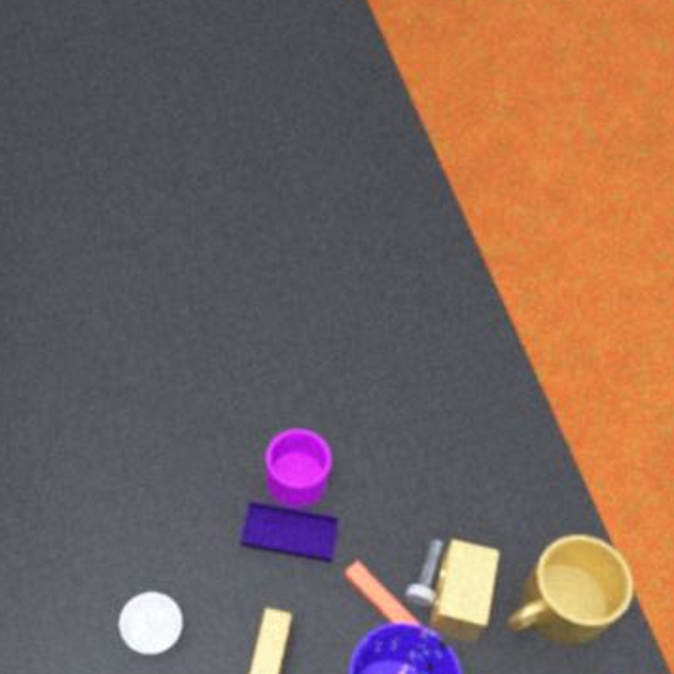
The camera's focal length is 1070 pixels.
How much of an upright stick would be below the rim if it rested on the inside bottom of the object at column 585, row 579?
57 mm
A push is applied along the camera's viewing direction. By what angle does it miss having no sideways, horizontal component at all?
32°
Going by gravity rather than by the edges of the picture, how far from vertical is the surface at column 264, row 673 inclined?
90°
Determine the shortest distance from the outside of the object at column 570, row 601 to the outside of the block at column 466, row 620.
21 mm
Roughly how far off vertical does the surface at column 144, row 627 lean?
90°
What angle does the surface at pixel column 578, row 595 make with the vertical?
90°
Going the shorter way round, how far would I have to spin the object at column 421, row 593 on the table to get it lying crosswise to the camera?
72°
